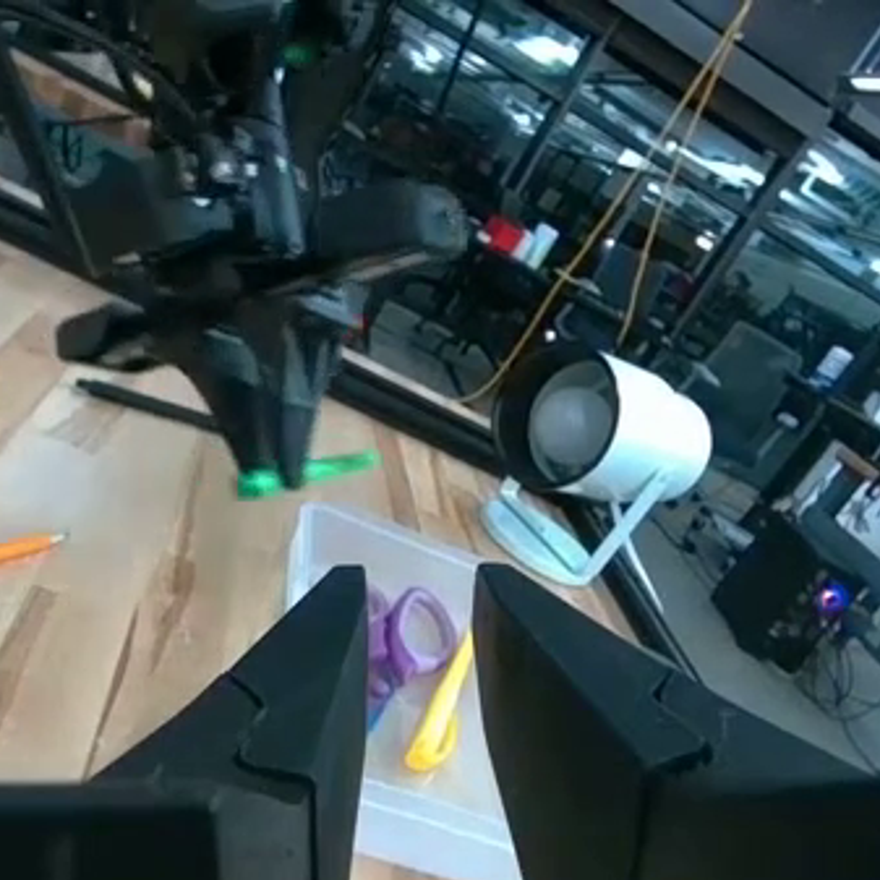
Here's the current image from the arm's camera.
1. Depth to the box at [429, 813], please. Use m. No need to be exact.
0.30 m
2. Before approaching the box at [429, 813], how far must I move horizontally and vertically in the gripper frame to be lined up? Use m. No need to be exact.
right by 0.01 m, then down by 0.17 m
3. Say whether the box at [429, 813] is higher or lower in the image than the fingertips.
lower
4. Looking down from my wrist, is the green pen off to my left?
yep
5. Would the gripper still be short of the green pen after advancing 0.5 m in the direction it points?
nope
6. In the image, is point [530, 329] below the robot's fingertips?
nope
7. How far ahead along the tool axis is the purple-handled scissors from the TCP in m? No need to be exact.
0.26 m
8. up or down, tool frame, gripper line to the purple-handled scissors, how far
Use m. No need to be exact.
down by 0.18 m
